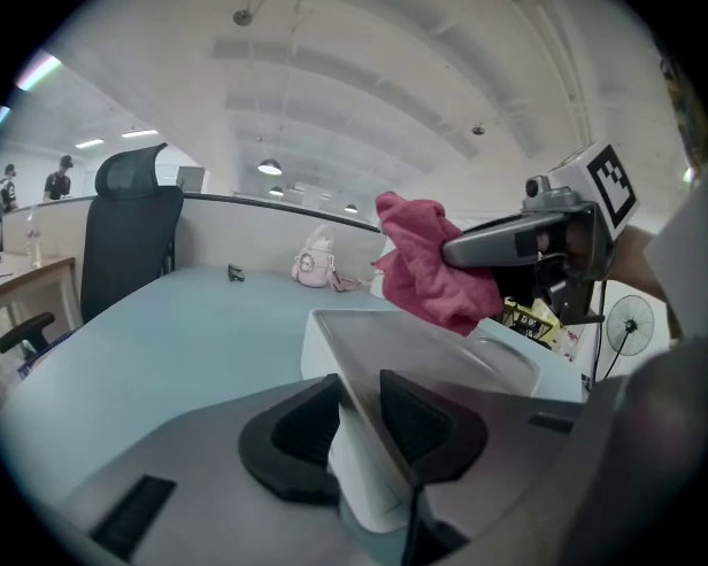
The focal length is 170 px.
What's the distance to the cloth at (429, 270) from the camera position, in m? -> around 0.14 m
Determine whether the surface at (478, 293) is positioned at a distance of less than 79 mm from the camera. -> no
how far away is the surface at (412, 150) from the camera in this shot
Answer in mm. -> around 3373 mm
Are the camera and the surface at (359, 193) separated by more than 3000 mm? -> yes
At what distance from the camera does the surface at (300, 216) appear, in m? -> around 0.60 m
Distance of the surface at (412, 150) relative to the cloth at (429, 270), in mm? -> around 4661 mm
